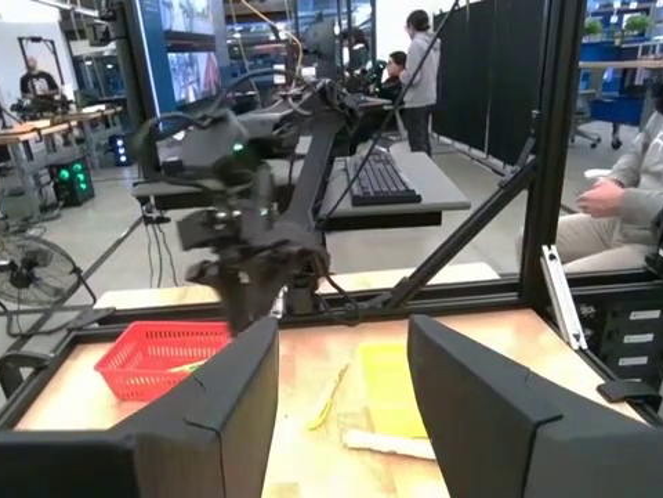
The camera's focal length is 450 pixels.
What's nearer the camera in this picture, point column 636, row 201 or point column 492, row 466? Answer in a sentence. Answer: In the comparison between point column 636, row 201 and point column 492, row 466, the closer to the camera is point column 492, row 466.
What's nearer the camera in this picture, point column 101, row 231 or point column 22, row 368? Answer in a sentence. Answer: In the comparison between point column 101, row 231 and point column 22, row 368, the closer to the camera is point column 22, row 368.
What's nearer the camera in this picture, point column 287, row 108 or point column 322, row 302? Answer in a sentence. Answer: In the comparison between point column 287, row 108 and point column 322, row 302, the closer to the camera is point column 287, row 108.
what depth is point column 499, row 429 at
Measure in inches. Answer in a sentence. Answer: Point column 499, row 429 lies at roughly 2.6 inches from the camera.
